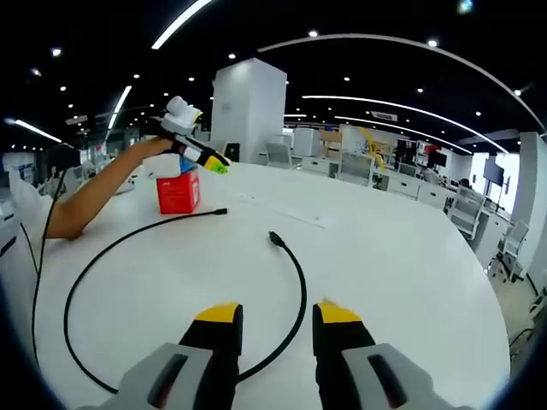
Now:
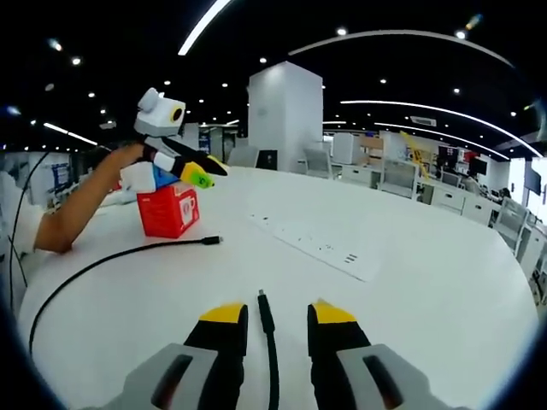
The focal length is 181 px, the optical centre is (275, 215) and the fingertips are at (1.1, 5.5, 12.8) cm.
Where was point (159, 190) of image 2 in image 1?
[181, 175]
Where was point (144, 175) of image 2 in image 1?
[169, 164]
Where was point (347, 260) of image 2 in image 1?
[319, 229]
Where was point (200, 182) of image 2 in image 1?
[218, 169]
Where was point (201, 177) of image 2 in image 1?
[219, 166]
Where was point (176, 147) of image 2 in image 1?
[194, 143]
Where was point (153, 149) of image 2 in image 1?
[182, 144]
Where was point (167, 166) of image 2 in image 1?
[194, 157]
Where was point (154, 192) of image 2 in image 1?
[177, 177]
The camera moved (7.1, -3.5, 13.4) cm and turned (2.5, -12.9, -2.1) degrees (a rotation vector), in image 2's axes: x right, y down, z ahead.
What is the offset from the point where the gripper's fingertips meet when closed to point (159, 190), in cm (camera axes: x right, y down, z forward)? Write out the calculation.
In image 1: (181, 175)
Lens distortion: too large to triangulate
Depth by eye ≈ 25.0 cm
Right of the camera ≈ -18.9 cm
Down from the camera ≈ -4.2 cm
Offset = (right, down, depth) - fingertips = (-18.9, -4.2, 25.0) - (1.1, 5.5, 12.8) = (-20.0, -9.7, 12.2) cm
Would the fingertips close on that exact spot? no
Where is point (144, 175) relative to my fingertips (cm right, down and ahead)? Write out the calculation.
In image 1: (169, 164)
Lens distortion: too large to triangulate
Depth by eye ≈ 22.6 cm
Right of the camera ≈ -20.7 cm
Down from the camera ≈ -6.4 cm
Offset = (right, down, depth) - fingertips = (-20.7, -6.4, 22.6) - (1.1, 5.5, 12.8) = (-21.8, -11.9, 9.8) cm
Would the fingertips close on that exact spot? no
